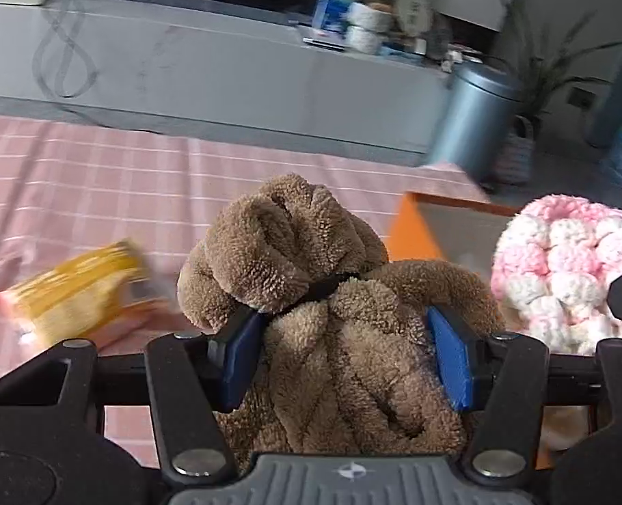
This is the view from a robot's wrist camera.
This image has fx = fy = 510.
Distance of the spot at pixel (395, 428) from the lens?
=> Approx. 12.2 centimetres
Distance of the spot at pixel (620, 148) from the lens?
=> Approx. 212.8 centimetres
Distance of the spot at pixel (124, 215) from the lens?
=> Approx. 45.1 centimetres
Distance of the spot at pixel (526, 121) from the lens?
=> Approx. 173.9 centimetres
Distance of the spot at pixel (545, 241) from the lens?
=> Approx. 19.2 centimetres
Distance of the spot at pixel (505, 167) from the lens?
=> Approx. 174.1 centimetres
